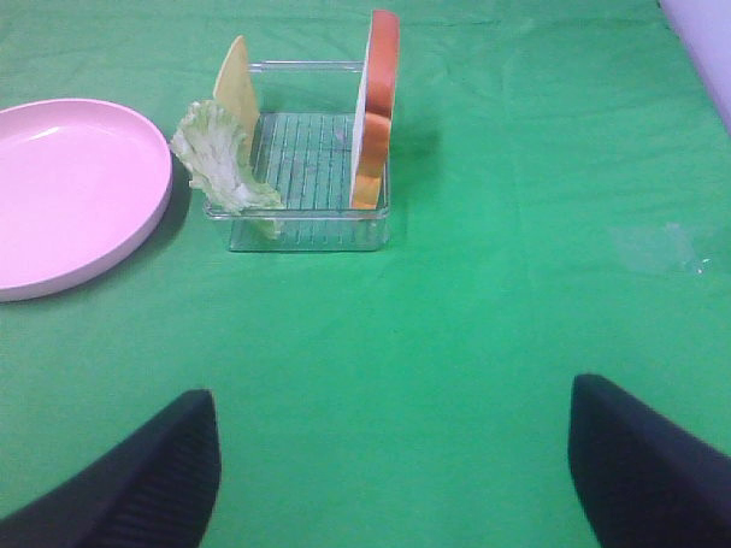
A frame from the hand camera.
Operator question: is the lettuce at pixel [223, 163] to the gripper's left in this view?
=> yep
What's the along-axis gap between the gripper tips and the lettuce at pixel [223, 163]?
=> About 33.7 cm along the axis.
